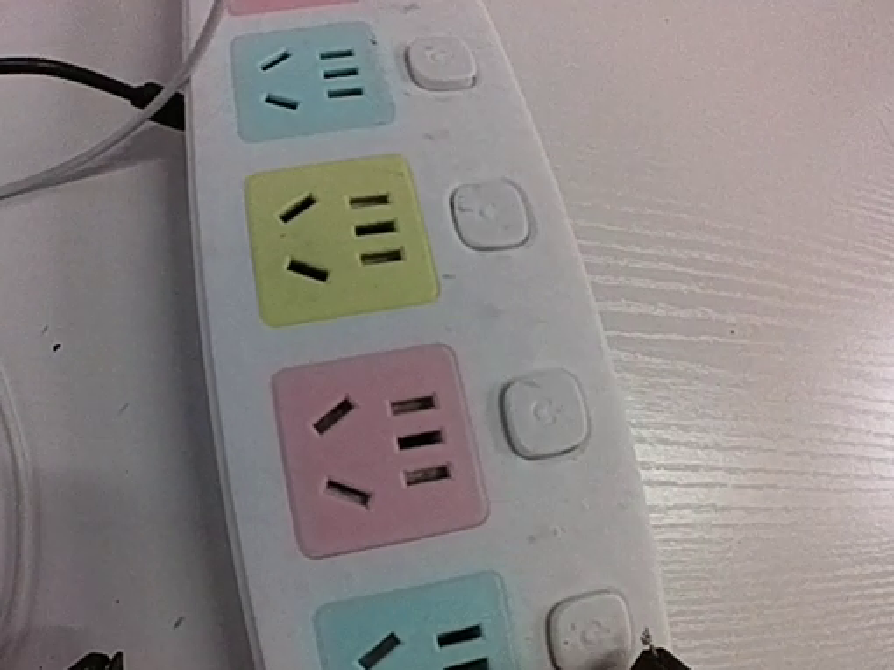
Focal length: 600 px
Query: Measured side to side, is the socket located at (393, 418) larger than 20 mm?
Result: yes
